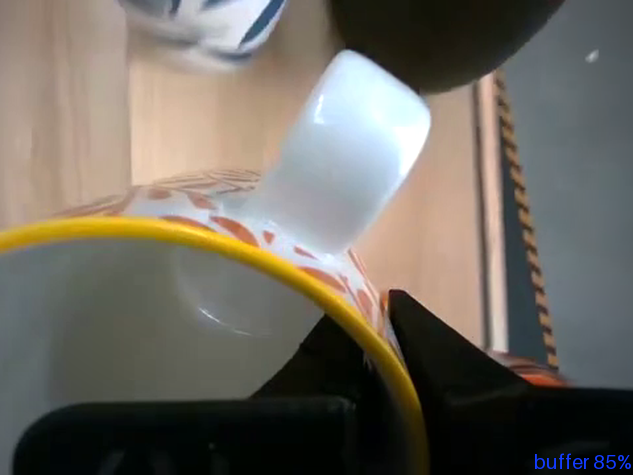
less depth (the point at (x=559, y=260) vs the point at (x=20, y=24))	The point at (x=20, y=24)
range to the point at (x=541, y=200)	1.3 m
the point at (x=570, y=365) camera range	1.3 m
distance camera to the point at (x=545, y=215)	1.3 m
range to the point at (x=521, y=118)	1.3 m
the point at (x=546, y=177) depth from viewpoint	1.3 m
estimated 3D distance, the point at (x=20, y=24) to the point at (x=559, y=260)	1.4 m
